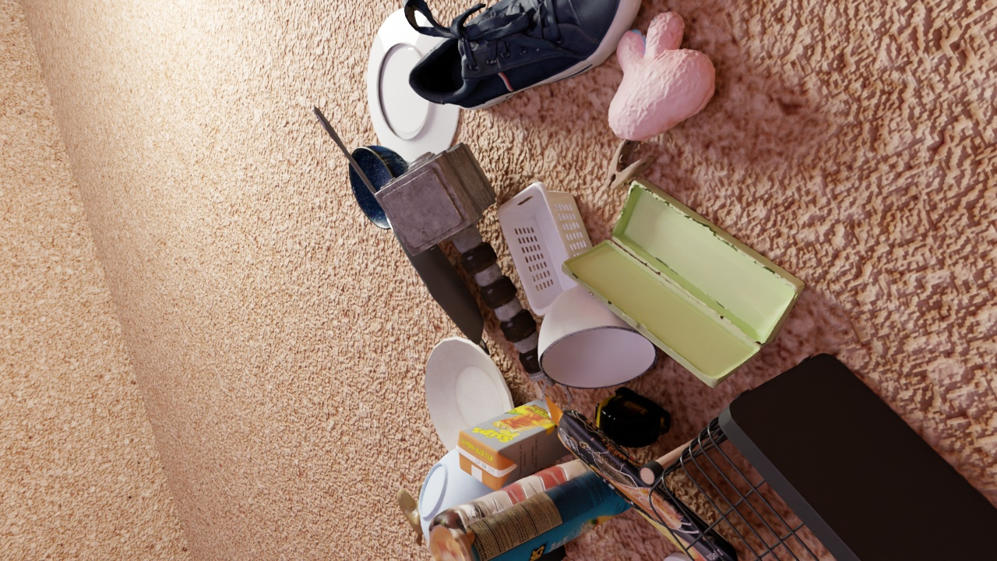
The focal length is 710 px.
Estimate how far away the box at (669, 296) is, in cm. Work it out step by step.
Endpoints: (615, 224), (769, 342)
Physical size: about 17.6 cm
Apparent size = sqrt((769 - 615)^2 + (342 - 224)^2) = 194 px
Distance = focal length * physical size / apparent size = 710 * 17.6 / 194 = 64.4 cm
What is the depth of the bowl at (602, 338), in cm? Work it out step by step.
Endpoints: (553, 301), (643, 374)
Physical size: about 11.5 cm
Apparent size = sqrt((643 - 553)^2 + (374 - 301)^2) = 116 px
Distance = focal length * physical size / apparent size = 710 * 11.5 / 116 = 70.4 cm
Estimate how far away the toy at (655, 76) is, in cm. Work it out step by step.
Endpoints: (661, 12), (661, 134)
Physical size: about 10.7 cm
Apparent size = 134 - 12 = 122 px
Distance = focal length * physical size / apparent size = 710 * 10.7 / 122 = 62.3 cm
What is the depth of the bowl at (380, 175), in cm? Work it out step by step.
Endpoints: (378, 145), (378, 227)
Physical size: about 11.0 cm
Apparent size = 227 - 145 = 82 px
Distance = focal length * physical size / apparent size = 710 * 11.0 / 82 = 95.2 cm
